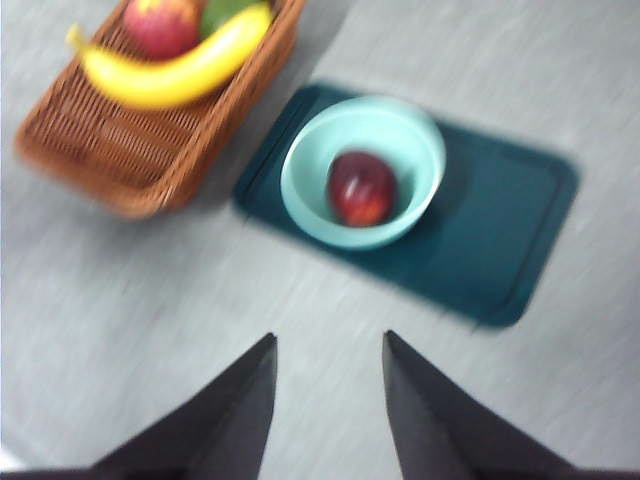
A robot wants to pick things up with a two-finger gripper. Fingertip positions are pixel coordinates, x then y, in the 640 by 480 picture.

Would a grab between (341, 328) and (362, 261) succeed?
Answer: No

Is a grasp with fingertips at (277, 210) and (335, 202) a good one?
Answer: Yes

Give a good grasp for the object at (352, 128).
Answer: [[279, 206], [335, 190]]

